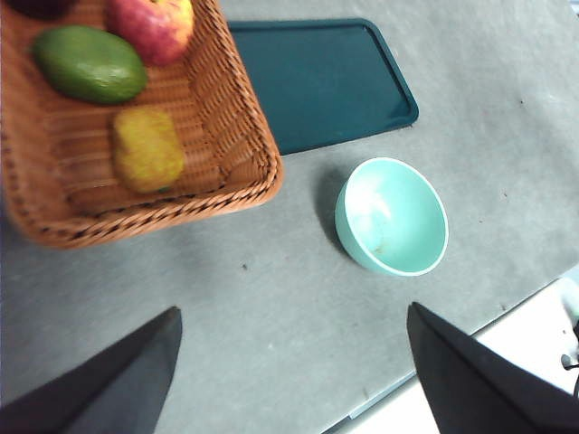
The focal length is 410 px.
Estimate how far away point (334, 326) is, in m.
0.387
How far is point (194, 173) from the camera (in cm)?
37.1
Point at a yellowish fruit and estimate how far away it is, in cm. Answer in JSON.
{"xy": [147, 149], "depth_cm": 31.0}
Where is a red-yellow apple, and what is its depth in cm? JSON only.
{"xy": [154, 23], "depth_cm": 33.4}
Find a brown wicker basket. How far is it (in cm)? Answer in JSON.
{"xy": [226, 108], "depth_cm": 37.0}
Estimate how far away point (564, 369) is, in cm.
49.5
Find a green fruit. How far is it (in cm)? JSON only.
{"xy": [89, 63], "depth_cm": 31.0}
